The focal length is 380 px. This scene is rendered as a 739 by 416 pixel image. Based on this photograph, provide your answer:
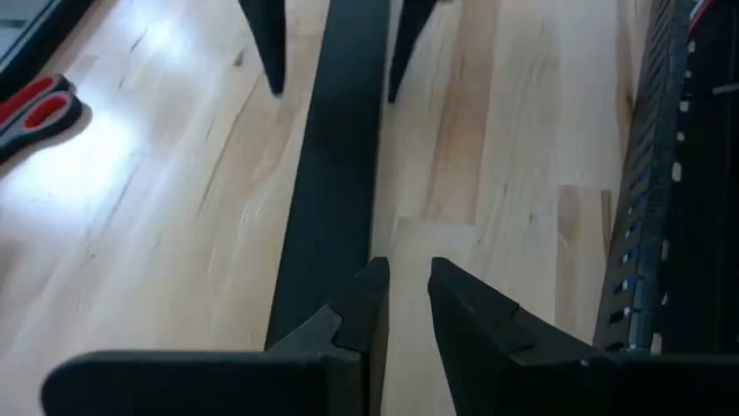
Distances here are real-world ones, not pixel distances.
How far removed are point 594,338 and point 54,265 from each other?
0.333 m

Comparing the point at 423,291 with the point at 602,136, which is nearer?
the point at 423,291

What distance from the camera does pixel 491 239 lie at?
212 mm

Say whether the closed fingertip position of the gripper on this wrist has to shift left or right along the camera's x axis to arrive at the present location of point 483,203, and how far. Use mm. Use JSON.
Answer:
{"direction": "right", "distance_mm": 56}

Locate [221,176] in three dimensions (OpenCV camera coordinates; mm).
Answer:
(-106, -25, 263)

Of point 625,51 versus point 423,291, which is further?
point 625,51

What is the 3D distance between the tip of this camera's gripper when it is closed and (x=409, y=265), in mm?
104

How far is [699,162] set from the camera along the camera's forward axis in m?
0.204

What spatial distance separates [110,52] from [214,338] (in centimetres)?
30.5

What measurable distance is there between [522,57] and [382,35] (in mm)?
103

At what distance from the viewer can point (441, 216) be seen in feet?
0.730

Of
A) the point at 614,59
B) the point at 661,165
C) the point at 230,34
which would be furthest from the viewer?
the point at 230,34

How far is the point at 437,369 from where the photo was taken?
0.613 ft

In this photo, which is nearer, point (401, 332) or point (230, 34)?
point (401, 332)

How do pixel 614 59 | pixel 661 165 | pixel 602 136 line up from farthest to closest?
pixel 614 59, pixel 602 136, pixel 661 165

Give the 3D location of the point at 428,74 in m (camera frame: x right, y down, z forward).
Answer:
(0.042, -0.101, 0.273)

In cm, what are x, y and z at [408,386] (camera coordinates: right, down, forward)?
(1.8, 8.7, 18.5)

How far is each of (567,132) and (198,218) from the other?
9.70 inches

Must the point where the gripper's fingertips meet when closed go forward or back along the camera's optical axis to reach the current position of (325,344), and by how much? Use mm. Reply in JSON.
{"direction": "back", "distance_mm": 51}

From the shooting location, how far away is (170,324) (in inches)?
8.66

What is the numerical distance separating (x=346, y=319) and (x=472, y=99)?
0.224 meters

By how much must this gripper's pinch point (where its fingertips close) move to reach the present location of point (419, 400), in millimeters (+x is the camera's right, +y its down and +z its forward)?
(13, 73, 72)

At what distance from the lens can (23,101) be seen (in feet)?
1.068

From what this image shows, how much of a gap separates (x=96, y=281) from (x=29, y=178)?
0.127 meters

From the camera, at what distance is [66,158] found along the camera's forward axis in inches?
11.65

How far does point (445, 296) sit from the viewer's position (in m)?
0.086

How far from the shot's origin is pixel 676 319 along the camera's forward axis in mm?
173
